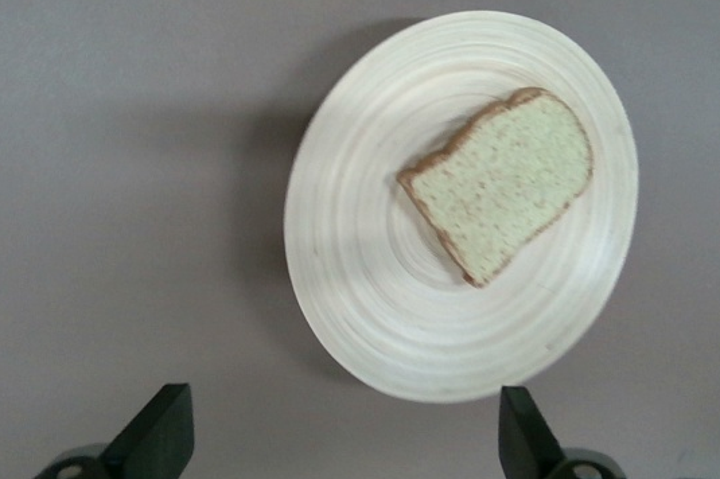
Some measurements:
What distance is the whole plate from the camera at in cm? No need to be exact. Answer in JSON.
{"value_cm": 38}
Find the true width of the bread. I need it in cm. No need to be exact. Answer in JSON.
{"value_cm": 15}
